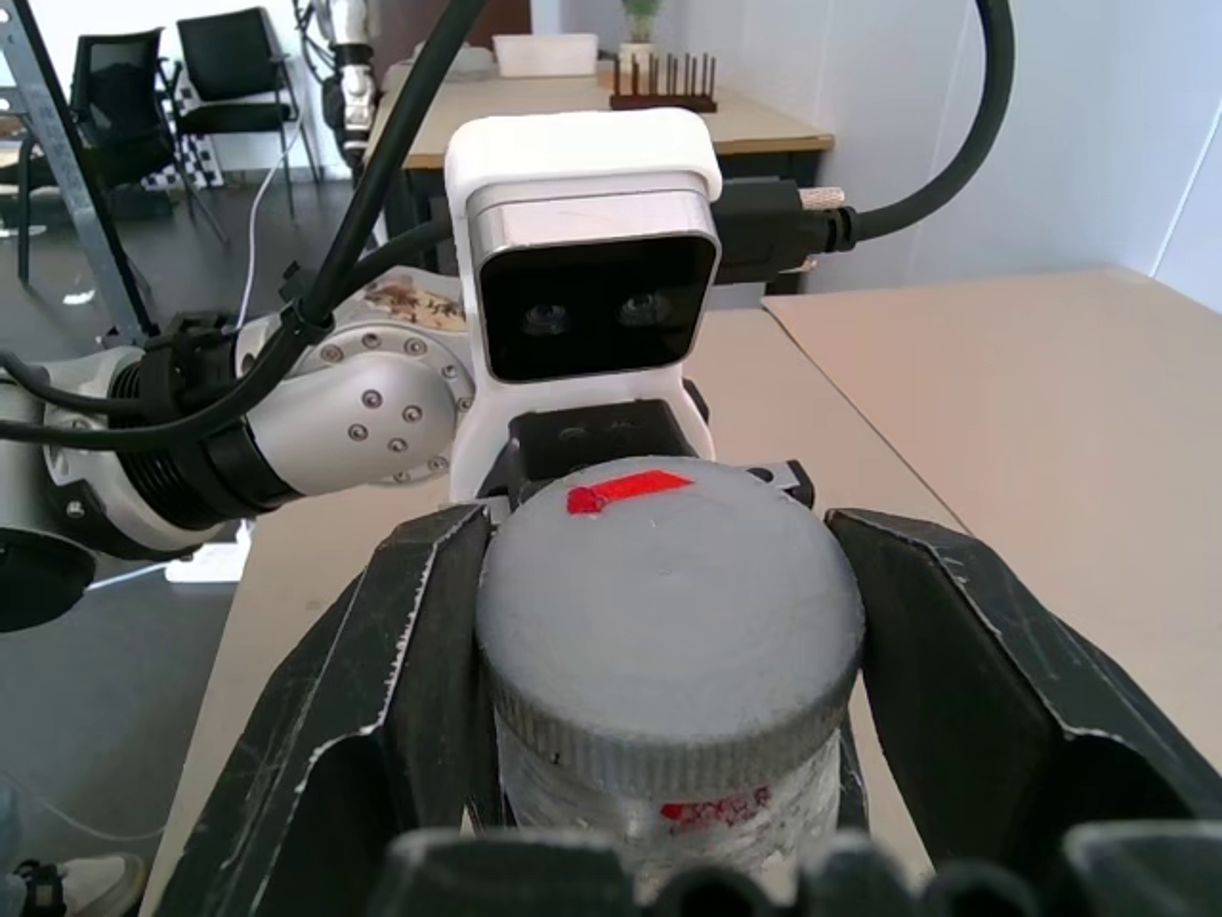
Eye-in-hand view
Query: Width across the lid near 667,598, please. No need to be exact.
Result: 43 millimeters
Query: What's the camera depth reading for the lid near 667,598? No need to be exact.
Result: 87 millimeters
